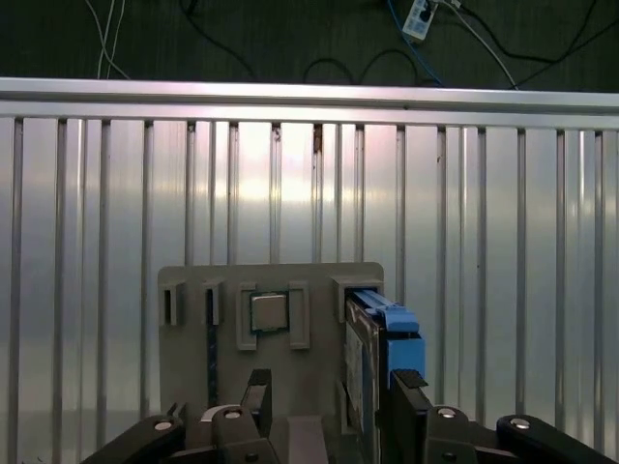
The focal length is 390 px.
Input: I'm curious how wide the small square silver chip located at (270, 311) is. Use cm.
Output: About 3.1 centimetres across.
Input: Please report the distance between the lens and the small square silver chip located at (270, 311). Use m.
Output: I'd estimate 0.344 metres.
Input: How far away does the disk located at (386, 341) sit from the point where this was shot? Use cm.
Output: It's 20.6 centimetres away.
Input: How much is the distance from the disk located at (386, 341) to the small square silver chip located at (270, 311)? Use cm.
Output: Around 15.8 centimetres, point to point.
